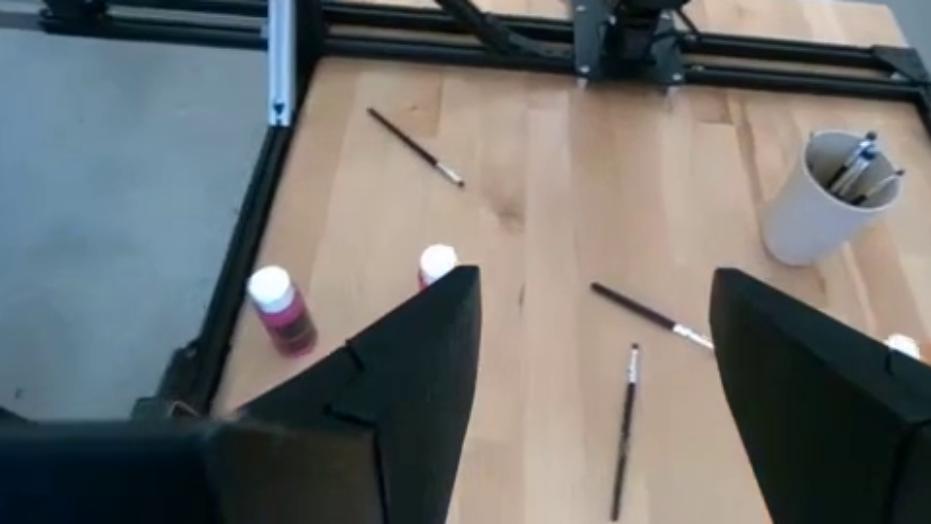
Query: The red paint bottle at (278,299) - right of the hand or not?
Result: no
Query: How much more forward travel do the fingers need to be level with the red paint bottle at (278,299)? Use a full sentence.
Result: Along the tool axis, the red paint bottle at (278,299) sits beyond the tool tip by 28.5 centimeters.
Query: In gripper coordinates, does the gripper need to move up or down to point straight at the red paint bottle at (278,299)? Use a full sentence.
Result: To aim directly at the red paint bottle at (278,299), the end effector must shift, in its own frame, down.
